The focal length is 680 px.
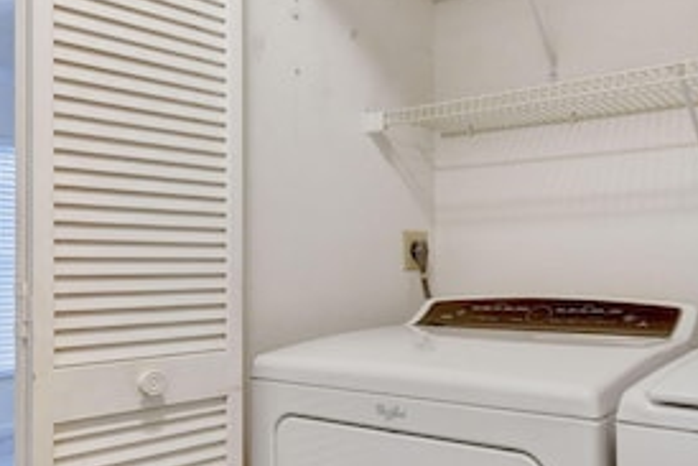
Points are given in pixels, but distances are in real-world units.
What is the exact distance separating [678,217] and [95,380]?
143 cm

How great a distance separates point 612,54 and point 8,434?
17.3 ft

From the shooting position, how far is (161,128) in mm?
1378

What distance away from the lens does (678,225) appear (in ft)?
5.62

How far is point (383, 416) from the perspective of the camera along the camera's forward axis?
1275mm

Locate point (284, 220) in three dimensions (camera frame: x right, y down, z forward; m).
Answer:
(-0.15, -0.03, 1.76)

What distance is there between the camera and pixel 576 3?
6.41ft

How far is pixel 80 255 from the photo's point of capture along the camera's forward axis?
1.26 m

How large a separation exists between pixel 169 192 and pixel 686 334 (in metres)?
1.13

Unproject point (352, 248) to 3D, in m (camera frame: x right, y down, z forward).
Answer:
(0.02, 0.05, 1.94)

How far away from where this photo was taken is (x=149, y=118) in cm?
136

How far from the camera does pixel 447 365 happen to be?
1.26 meters

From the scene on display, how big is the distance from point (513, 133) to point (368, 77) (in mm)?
480

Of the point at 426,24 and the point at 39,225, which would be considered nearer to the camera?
the point at 39,225

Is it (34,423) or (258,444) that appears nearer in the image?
(34,423)

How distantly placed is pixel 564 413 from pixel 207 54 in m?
1.00

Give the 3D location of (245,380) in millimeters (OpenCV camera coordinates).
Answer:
(-224, 339, 1578)

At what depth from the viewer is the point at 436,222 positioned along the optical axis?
224cm

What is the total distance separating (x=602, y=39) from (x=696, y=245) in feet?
2.15

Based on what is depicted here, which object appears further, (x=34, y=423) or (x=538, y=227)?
(x=538, y=227)

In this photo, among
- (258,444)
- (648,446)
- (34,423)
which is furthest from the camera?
(258,444)

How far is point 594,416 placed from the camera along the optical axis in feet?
3.35

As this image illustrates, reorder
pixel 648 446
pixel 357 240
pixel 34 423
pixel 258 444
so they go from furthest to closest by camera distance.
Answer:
pixel 357 240 > pixel 258 444 > pixel 34 423 > pixel 648 446
